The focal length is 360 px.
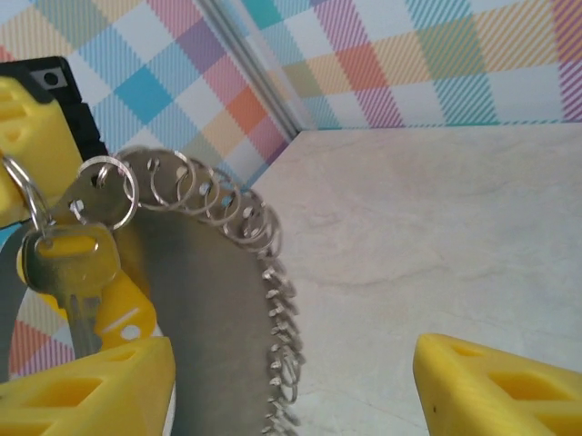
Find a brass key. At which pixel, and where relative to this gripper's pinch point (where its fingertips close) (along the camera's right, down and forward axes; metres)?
(71, 261), offset (-0.066, -0.022, 0.014)

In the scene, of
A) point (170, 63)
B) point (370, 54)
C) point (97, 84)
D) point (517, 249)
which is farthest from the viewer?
point (170, 63)

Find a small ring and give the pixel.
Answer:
[105, 192]

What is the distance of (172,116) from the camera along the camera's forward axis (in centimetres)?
78.2

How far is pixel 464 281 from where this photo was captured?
405mm

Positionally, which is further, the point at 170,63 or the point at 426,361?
the point at 170,63

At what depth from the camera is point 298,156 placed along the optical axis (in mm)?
832

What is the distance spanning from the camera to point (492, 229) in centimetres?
43.1

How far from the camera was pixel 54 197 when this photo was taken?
0.11 meters

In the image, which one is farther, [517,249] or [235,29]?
[235,29]

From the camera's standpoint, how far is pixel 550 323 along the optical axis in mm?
330

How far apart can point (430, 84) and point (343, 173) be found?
0.693 feet

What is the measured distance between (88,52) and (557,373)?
2.663ft

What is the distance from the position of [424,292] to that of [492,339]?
9.0 centimetres

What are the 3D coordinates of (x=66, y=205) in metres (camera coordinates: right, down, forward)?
(-0.070, -0.004, 0.112)

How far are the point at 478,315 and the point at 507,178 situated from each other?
20.6 cm

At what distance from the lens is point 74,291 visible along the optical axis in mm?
111

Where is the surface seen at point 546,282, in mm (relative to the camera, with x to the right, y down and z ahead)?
(261, 64, 356)

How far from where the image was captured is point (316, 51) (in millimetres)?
710

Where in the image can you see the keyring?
(271, 238)
